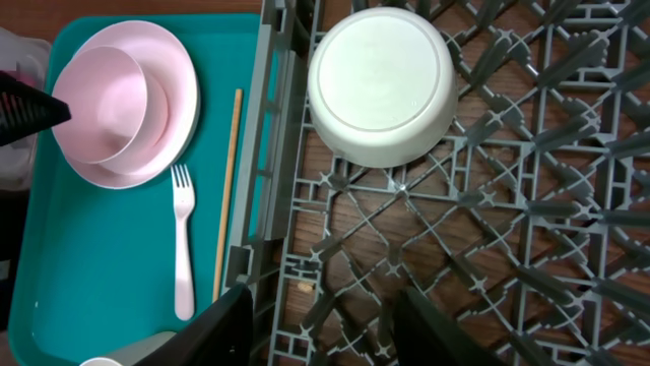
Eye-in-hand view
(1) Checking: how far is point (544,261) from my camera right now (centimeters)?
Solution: 25.8 cm
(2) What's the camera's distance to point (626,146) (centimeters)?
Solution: 24.3 cm
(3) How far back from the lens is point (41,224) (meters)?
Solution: 0.395 m
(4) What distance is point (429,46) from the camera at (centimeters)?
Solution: 21.6 cm
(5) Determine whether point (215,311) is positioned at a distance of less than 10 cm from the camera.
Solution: Yes
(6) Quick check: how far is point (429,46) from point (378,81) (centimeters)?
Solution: 4.0 cm
